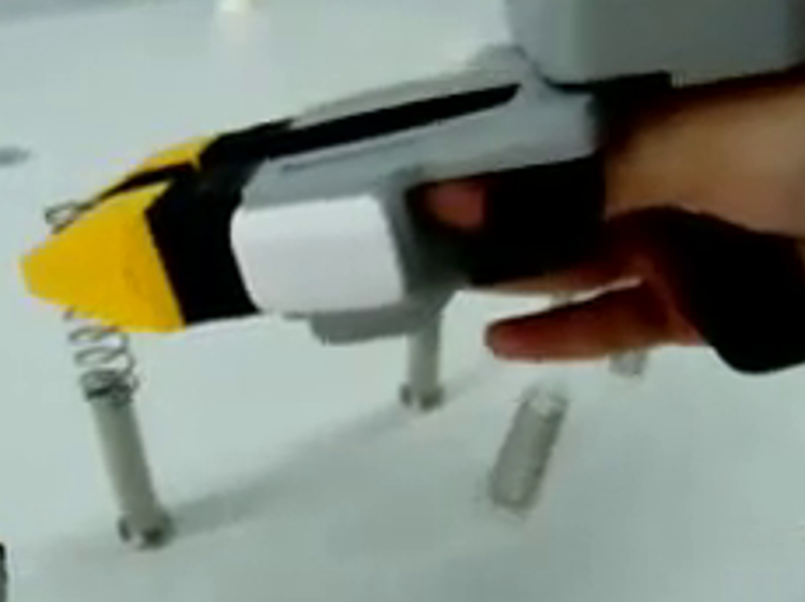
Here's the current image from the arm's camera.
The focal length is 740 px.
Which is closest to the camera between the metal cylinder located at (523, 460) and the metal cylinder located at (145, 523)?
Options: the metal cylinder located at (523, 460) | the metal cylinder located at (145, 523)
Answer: the metal cylinder located at (145, 523)
